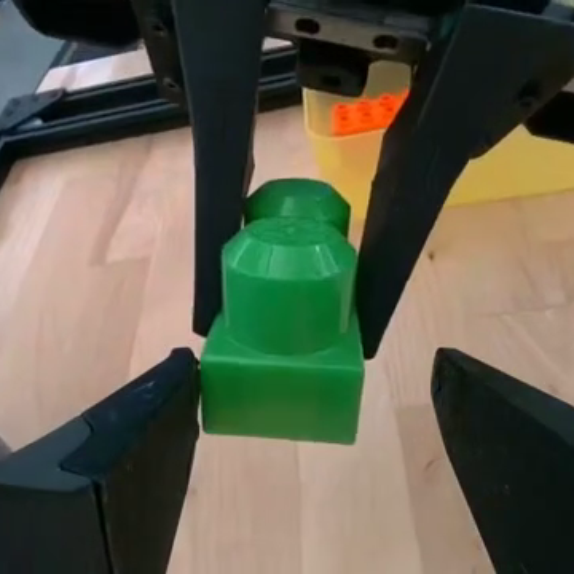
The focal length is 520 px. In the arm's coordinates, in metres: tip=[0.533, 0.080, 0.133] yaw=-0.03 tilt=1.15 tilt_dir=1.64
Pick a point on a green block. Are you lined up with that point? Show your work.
Green block: at (281, 329)
Where the gripper would land if lowered vertically: (316, 382)
Offset right in the image ≈ -0.003 m
Offset up in the image ≈ -0.003 m
Image right, in the arm's axes = (cos(yaw), sin(yaw)) = (cos(-0.03), sin(-0.03)) = (1.000, -0.030)
Image up, in the arm's axes = (-sin(yaw), cos(yaw)) = (0.030, 1.000)
Move = offset right × image right + offset up × image up = -0.003 × (1.000, -0.030) + (-0.003) × (0.030, 1.000) = (-0.003, -0.003) m
Target = tip + move = (0.533, 0.080) + (-0.003, -0.003) = (0.530, 0.077) m
Distance to move = √((-0.003)² + (-0.003)²) = 0.004 m
Lined up (within 0.02 m)? 0.004 < 0.02, so yes
